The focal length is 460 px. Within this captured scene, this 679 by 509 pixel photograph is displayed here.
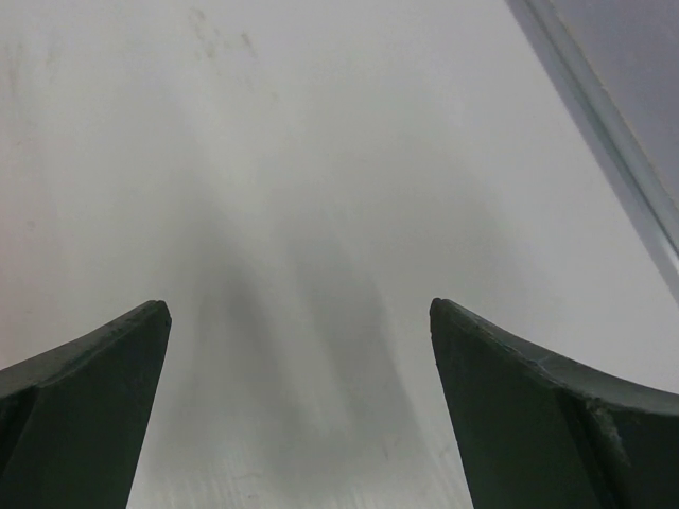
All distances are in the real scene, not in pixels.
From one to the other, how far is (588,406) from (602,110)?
27.0cm

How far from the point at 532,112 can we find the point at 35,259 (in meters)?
0.25

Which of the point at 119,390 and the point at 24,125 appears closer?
the point at 119,390

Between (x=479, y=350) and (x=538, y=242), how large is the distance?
13.2cm

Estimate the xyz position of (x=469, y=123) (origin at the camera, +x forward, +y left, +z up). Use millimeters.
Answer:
(239, -65, 66)

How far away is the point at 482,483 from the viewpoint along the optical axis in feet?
0.36

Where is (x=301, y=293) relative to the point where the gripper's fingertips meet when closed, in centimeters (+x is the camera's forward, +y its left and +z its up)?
(4.6, 0.2, 0.1)

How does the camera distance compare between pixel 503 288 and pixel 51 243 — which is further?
pixel 503 288

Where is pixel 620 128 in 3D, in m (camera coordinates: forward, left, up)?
(0.286, -0.166, 0.075)

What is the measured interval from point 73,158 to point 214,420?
0.13 meters

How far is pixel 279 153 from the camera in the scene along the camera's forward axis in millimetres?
212

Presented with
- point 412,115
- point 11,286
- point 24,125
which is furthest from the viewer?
point 412,115

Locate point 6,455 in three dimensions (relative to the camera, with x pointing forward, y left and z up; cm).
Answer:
(6.4, 5.0, -3.0)

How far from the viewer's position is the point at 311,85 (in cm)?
22.7

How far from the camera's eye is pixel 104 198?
0.19 metres

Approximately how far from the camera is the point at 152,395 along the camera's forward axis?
5.06 inches

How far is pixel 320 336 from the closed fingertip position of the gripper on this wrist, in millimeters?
46

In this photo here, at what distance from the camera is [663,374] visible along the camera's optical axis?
0.716 feet

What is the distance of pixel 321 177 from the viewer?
8.37 inches

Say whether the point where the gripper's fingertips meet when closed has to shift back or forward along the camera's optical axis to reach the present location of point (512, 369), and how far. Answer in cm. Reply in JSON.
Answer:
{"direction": "back", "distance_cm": 5.5}

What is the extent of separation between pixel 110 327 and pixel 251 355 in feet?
0.26

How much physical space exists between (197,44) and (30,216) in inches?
4.48

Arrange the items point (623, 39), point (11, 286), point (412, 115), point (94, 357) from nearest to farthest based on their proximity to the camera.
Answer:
1. point (94, 357)
2. point (11, 286)
3. point (412, 115)
4. point (623, 39)

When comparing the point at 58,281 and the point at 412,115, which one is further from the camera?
the point at 412,115

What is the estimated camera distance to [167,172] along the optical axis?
0.649 feet

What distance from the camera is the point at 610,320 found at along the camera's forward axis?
22.1cm

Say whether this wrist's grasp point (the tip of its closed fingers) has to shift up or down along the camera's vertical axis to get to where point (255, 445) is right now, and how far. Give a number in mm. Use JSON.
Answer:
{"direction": "down", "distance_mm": 56}
